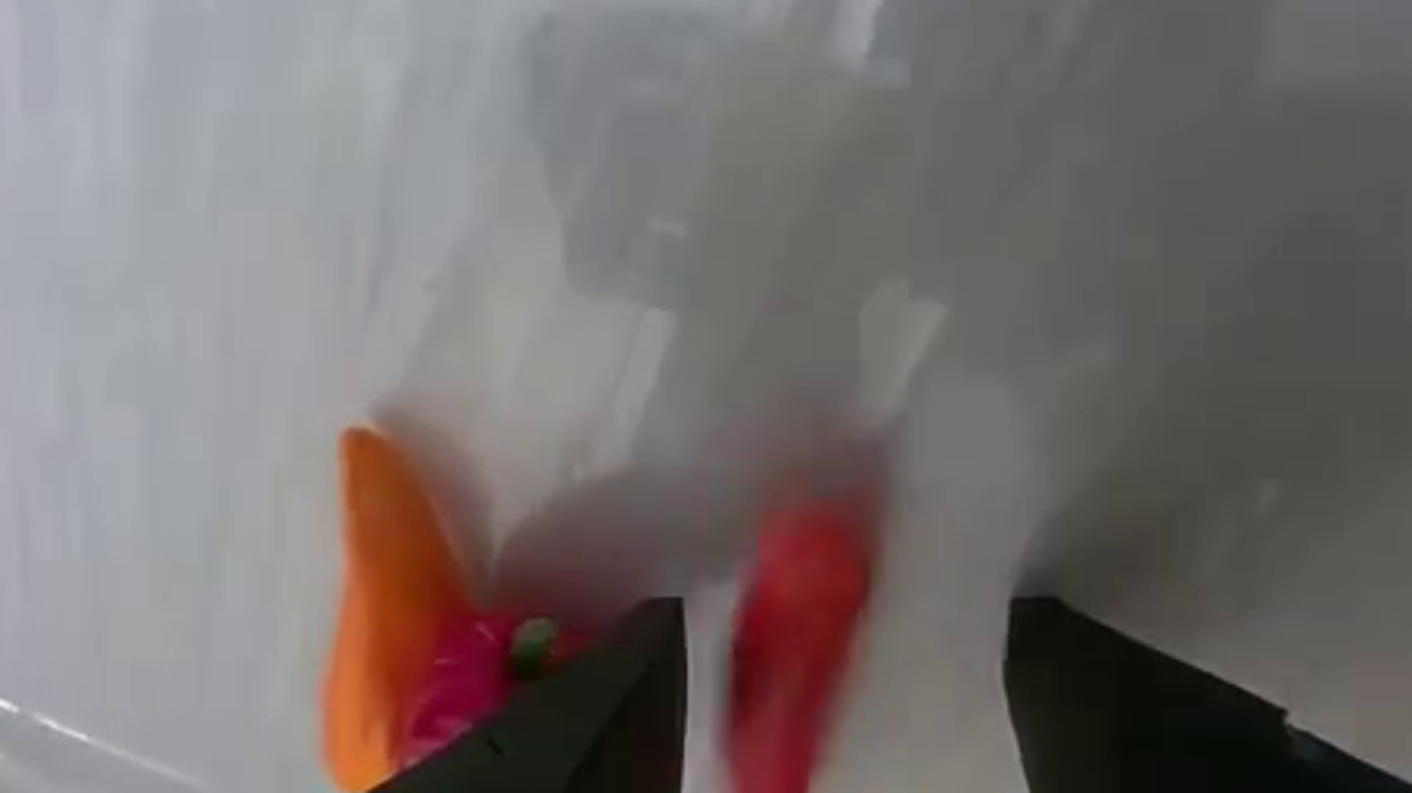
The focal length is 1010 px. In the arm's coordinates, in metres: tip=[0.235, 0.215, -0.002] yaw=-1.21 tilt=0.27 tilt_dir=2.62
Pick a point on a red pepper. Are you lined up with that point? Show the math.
Red pepper: at (791, 670)
Spot straight below the gripper: (860, 658)
Error right in the picture: about -0.008 m
Error up in the picture: about 0.000 m
Picture right, in the arm's axes = (cos(yaw), sin(yaw)) = (cos(-1.21), sin(-1.21)) = (0.353, -0.936)
Picture up, in the arm's axes = (-sin(yaw), cos(yaw)) = (0.936, 0.353)
Move = error right * picture right + error up * picture up = -0.008 * (0.353, -0.936) + 0.000 * (0.936, 0.353) = (-0.003, 0.007) m
Target = tip + move = (0.235, 0.215) + (-0.003, 0.007) = (0.232, 0.222) m
Length of the move = sqrt((-0.003)^2 + 0.007^2) = 0.008 m
Lined up (within 0.02 m)? 0.008 < 0.02, so yes
